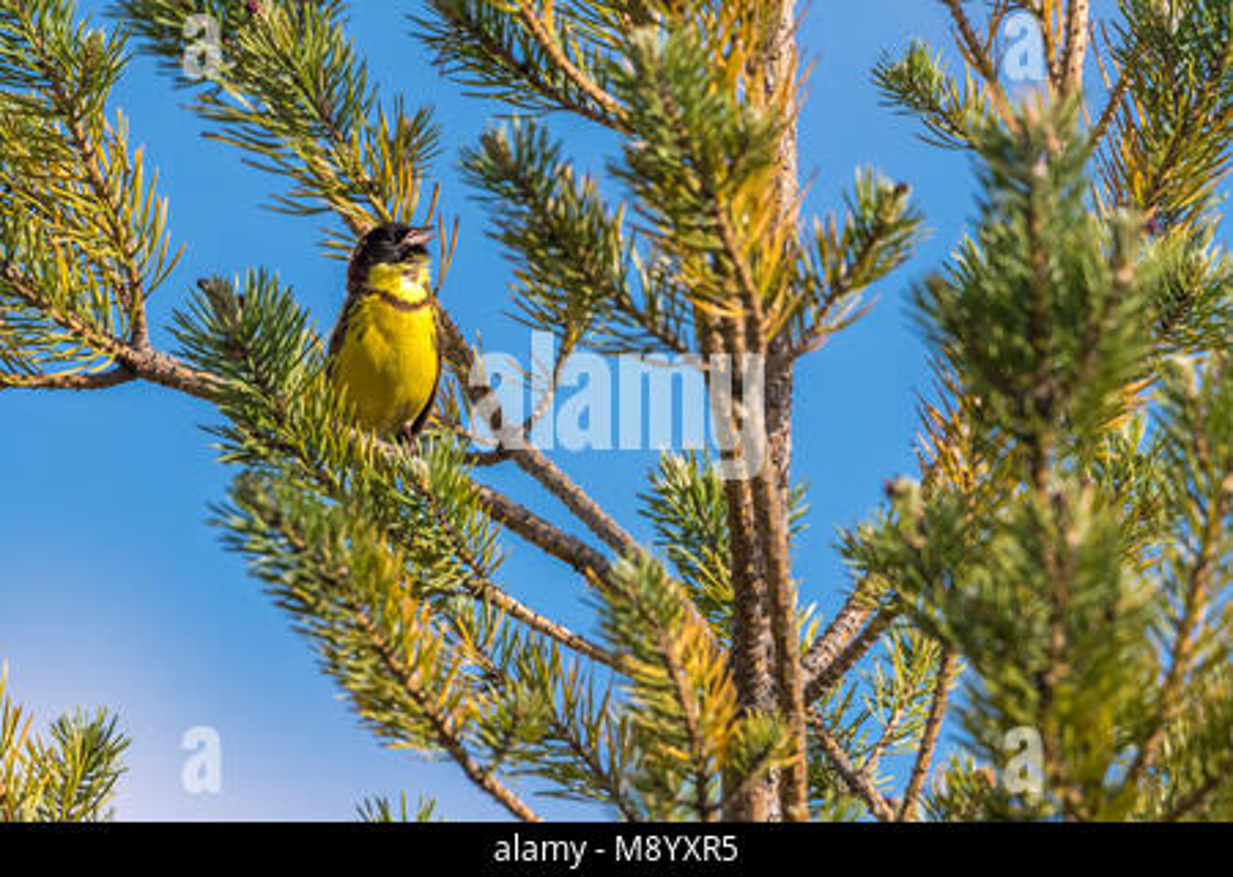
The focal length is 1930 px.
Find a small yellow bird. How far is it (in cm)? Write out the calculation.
Position in the image: (387, 332)
Opposite edges: (384, 434), (390, 223)
Size in pixels = sqrt((390 - 384)^2 + (434 - 223)^2) = 211 px
True size: about 10.3 cm
Distance from the camera = focal length * true size / size in pixels = 1930 * 10.3 / 211 = 94.2 cm
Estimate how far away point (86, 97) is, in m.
0.665
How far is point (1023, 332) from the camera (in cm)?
48.9
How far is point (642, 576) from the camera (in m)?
0.511
